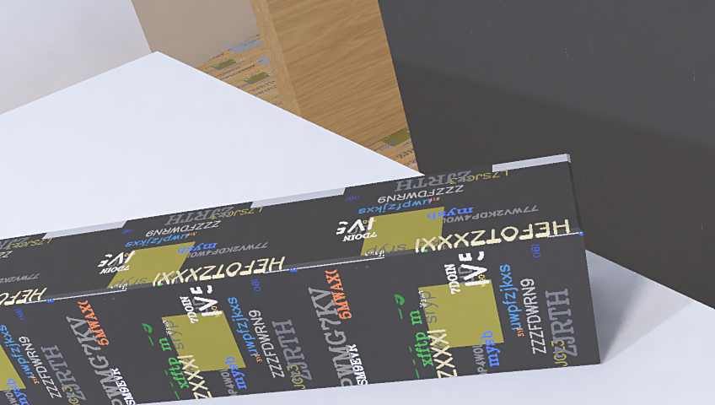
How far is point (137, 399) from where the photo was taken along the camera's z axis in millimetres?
236

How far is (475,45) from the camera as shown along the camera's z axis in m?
0.600

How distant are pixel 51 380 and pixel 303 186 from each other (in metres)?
0.134

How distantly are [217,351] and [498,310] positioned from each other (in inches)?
3.08

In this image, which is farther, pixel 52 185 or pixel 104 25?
pixel 104 25

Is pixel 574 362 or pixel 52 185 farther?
pixel 52 185

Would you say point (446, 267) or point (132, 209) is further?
point (132, 209)

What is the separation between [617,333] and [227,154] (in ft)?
0.743

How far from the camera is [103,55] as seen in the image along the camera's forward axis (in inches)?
25.32

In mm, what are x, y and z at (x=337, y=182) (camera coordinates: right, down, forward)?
(-8, -8, 332)

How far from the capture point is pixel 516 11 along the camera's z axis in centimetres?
54.1

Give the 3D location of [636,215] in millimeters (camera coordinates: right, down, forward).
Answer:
(185, 9, 532)

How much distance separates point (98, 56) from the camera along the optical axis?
0.641m

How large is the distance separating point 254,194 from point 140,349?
0.126m

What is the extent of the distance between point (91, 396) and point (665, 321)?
165mm

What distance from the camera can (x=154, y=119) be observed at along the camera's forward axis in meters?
0.460

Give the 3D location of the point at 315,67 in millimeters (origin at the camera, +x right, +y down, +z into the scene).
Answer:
(-114, -369, 2184)

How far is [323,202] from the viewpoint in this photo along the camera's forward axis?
0.228 metres

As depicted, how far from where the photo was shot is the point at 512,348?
0.675 feet

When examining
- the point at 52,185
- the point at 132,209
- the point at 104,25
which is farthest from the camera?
the point at 104,25

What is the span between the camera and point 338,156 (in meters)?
0.354

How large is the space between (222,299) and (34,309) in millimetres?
56

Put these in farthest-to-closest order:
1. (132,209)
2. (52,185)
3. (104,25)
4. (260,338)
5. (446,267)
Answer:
(104,25), (52,185), (132,209), (260,338), (446,267)
